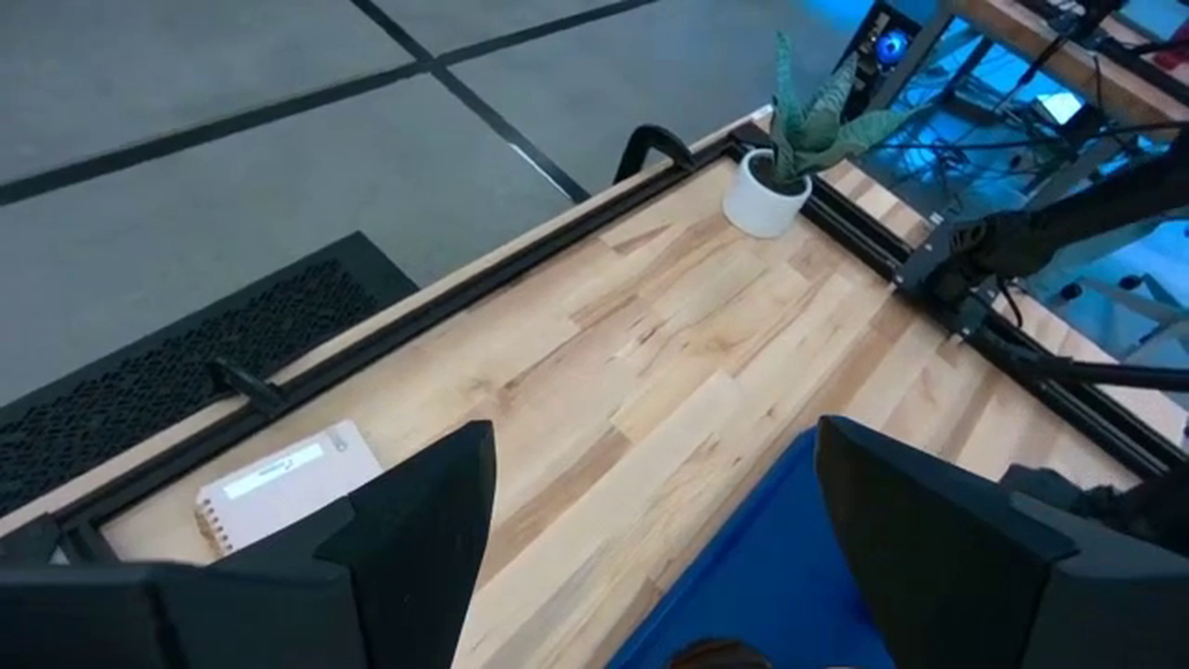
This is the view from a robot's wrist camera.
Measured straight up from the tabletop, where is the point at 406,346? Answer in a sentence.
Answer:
Its height is 0.0 centimetres.
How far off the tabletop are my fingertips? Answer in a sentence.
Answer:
The tips are 43.3 centimetres up.
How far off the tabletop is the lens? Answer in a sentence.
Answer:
The camera is at 52.9 centimetres.
